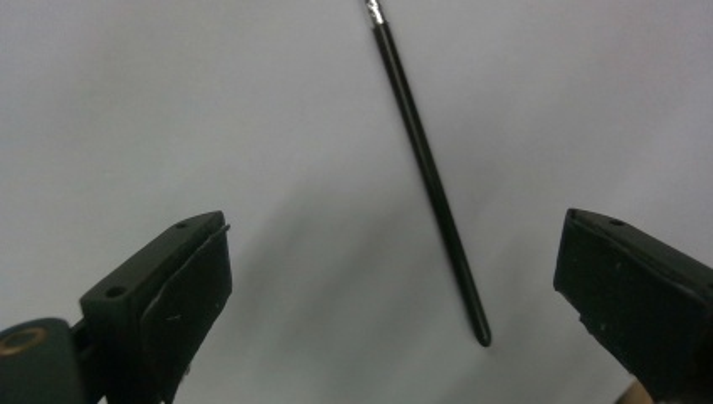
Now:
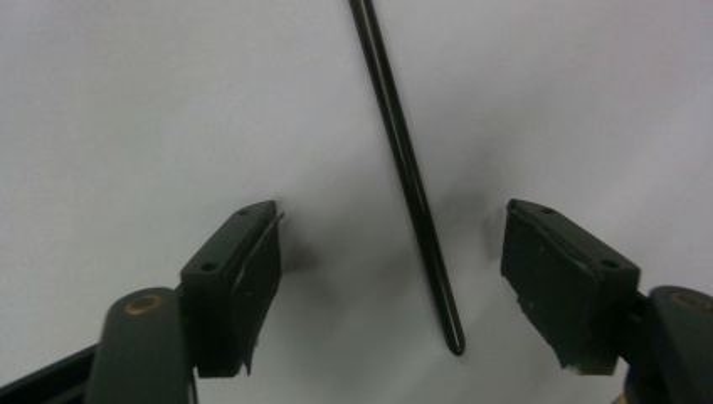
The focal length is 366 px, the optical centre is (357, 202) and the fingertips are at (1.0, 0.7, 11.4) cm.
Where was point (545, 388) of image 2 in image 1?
[584, 375]
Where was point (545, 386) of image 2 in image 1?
[584, 374]
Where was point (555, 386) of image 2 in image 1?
[594, 373]
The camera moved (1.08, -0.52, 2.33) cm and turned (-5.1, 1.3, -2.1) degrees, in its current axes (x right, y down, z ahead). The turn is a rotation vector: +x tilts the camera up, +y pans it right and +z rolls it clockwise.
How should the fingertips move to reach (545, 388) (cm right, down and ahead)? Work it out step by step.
Match in image 1: (584, 375)
Lens distortion: small
Corrected for the turn = (584, 375) rotated by (5.1, -1.3, 2.1) degrees = (559, 342)
Parallax in y = 342 - 388 = -46 px
Pixels from centre = 342 - 202 = 140 px
Depth = (focal length · move down - pixels from centre · move ahead) / parallax = (366 · (-0.52) - 140 · 2.33) / (-46) = (-190.32 - 326.2) / (-46) = -516.52 / (-46) = 11.2 cm
Right of the camera = (x - centre x) · depth / focal length = (545 - 357) · 11.2 / 366 = 5.8 cm
Down from the camera = (y - centre y) · depth / focal length = (388 - 202) · 11.2 / 366 = 5.7 cm
From the fingertips = (right, down, depth) - fingertips = (5.8, 5.7, 11.2) - (1.0, 0.7, 11.4) = (4.8, 5.0, -0.2) cm
If I closed now, would that point be between the fingertips? no
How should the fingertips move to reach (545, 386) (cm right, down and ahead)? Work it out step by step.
Match in image 1: (584, 374)
Lens distortion: small
Corrected for the turn = (584, 374) rotated by (5.1, -1.3, 2.1) degrees = (559, 341)
Parallax in y = 341 - 386 = -45 px
Pixels from centre = 341 - 202 = 139 px
Depth = (focal length · move down - pixels from centre · move ahead) / parallax = (366 · (-0.52) - 139 · 2.33) / (-45) = (-190.32 - 323.87) / (-45) = -514.19 / (-45) = 11.4 cm
Right of the camera = (x - centre x) · depth / focal length = (545 - 357) · 11.4 / 366 = 5.9 cm
Down from the camera = (y - centre y) · depth / focal length = (386 - 202) · 11.4 / 366 = 5.7 cm
From the fingertips = (right, down, depth) - fingertips = (5.9, 5.7, 11.4) - (1.0, 0.7, 11.4) = (4.9, 5.0, 0.0) cm
If I closed now, would that point be between the fingertips? no
